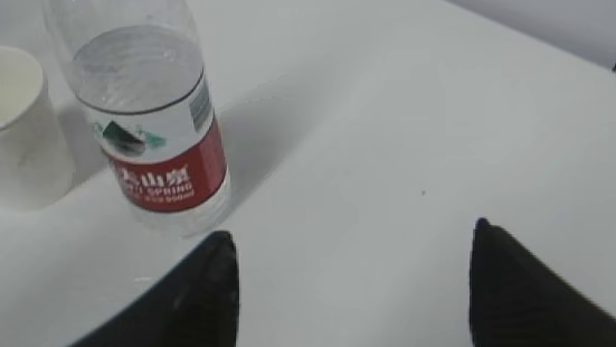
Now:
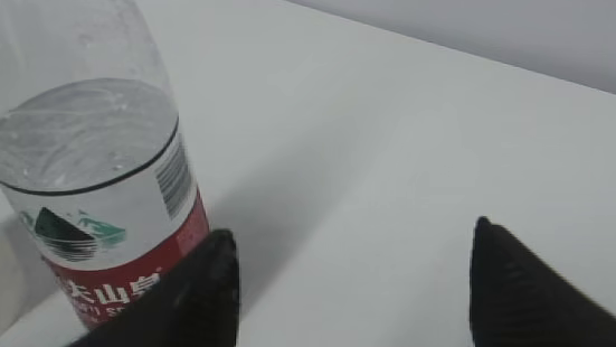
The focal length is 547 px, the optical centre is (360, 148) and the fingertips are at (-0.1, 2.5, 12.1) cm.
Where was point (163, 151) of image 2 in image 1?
[194, 88]
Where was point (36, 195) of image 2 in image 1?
[107, 113]
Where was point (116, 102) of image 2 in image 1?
[166, 56]
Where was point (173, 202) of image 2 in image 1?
[199, 122]
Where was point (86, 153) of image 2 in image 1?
[142, 87]
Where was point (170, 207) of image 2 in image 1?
[196, 126]
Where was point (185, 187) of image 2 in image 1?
[207, 111]
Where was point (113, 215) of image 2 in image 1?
[158, 129]
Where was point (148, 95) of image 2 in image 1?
[187, 51]
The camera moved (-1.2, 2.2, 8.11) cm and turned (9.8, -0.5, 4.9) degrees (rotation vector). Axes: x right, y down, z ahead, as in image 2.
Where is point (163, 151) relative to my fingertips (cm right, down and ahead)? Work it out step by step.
Match in image 1: (194, 88)
Lens distortion: small
With the camera's turn undone = (194, 88) rotated by (-9.8, 0.5, -4.9) degrees = (199, 196)
Shift in y = 196 − 151 = 45 px
Pixels from centre = 196 − 148 = 48 px
Depth = (focal length × move down − pixels from centre × move ahead) / shift = (547 × 2.2 − 48 × 8.11) / 45 = (1203.4 − 389.28) / 45 = 814.12 / 45 = 18.1 cm
Right of the camera = (x − centre x) × depth / focal length = (163 − 360) × 18.1 / 547 = -6.5 cm
Down from the camera = (y − centre y) × depth / focal length = (151 − 148) × 18.1 / 547 = 0.1 cm
From the fingertips = (right, down, depth) − fingertips = (-6.5, 0.1, 18.1) − (-0.1, 2.5, 12.1) = (-6.4, -2.4, 6.0) cm
Between the fingers? no
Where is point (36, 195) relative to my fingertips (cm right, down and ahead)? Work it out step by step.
Match in image 1: (107, 113)
Lens distortion: small
With the camera's turn undone = (107, 113) rotated by (-9.8, 0.5, -4.9) degrees = (113, 228)
Shift in x = 113 − 36 = 77 px
Pixels from centre = 113 − 360 = -247 px
Depth = (focal length × move right − pixels from centre × move ahead) / shift = (547 × (-1.2) − (-247) × 8.11) / 77 = (-656.4 − (-2003.17)) / 77 = 1346.77 / 77 = 17.5 cm
Right of the camera = (x − centre x) × depth / focal length = (36 − 360) × 17.5 / 547 = -10.4 cm
Down from the camera = (y − centre y) × depth / focal length = (195 − 148) × 17.5 / 547 = 1.5 cm
From the fingertips = (right, down, depth) − fingertips = (-10.4, 1.5, 17.5) − (-0.1, 2.5, 12.1) = (-10.3, -1.0, 5.4) cm
Between the fingers? no
